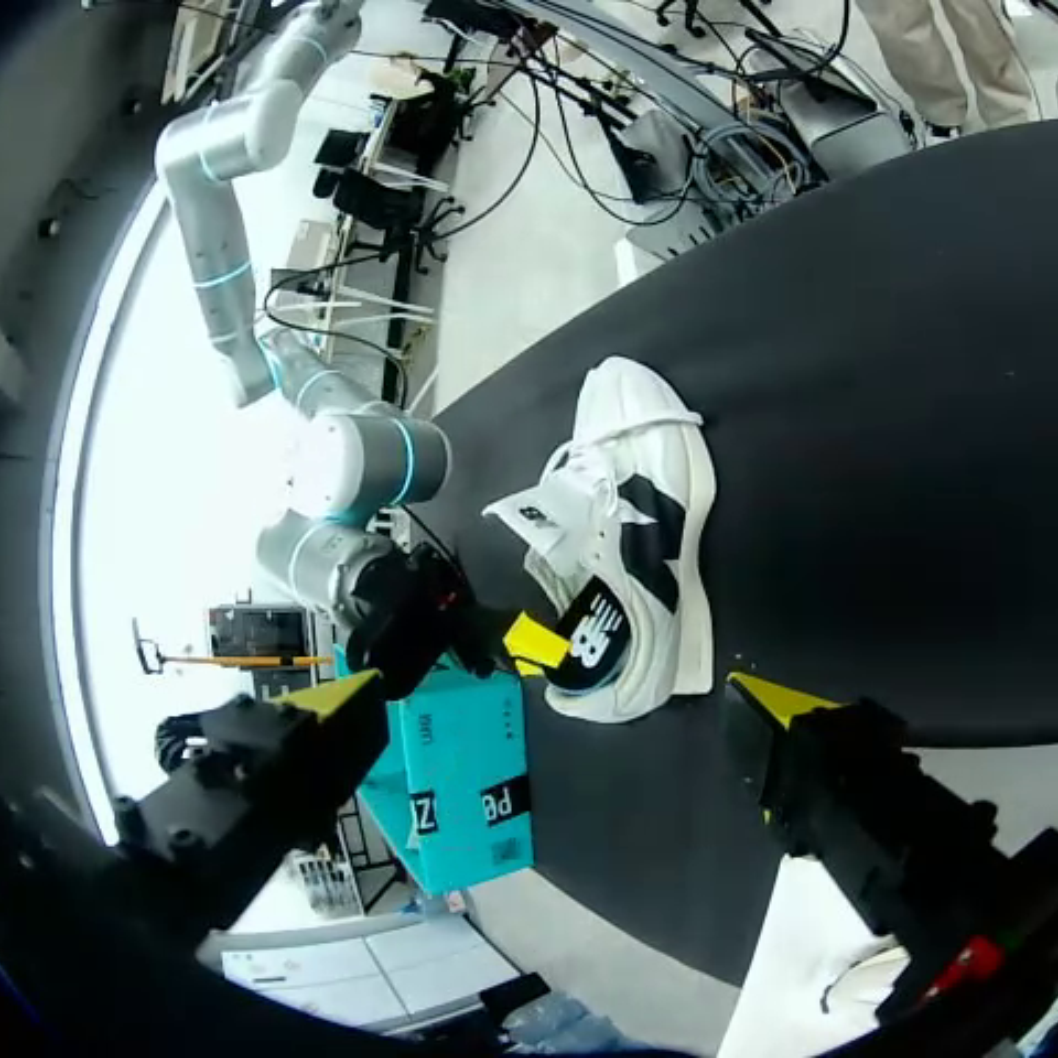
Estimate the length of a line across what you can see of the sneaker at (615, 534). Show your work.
True size ≈ 23.6 cm
Edges: (575, 417), (670, 694)
Apparent size = sqrt((670 - 575)^2 + (694 - 417)^2) = 293 px
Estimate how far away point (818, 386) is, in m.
0.27
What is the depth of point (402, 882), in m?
2.65
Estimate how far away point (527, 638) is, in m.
0.30
